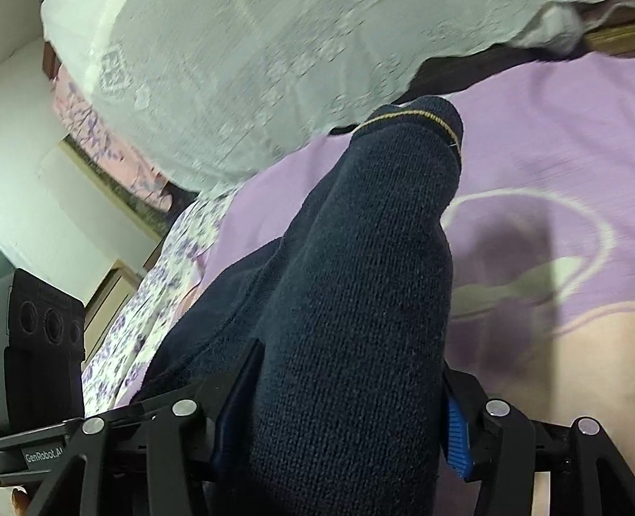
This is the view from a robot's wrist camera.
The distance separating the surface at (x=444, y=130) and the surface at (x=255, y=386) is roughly 12.5 centimetres.
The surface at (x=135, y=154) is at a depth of 120.7 centimetres.
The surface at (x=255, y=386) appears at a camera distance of 8.9 centimetres.
